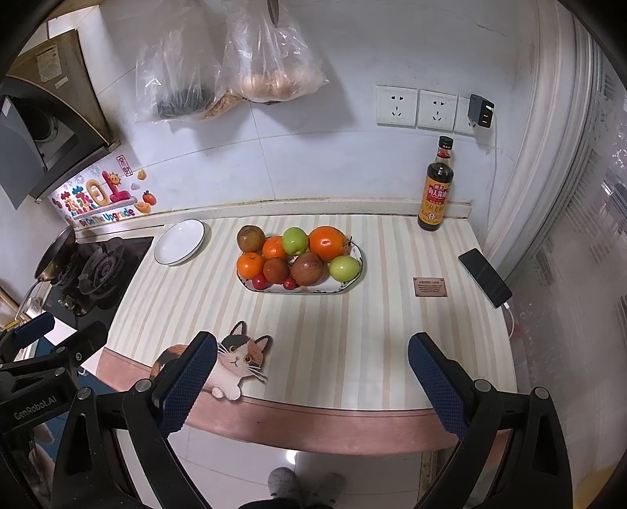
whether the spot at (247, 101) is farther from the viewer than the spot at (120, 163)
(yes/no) no
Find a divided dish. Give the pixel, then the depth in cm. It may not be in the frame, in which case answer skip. skip
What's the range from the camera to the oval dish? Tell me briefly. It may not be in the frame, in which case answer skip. The depth is 48.4 centimeters.
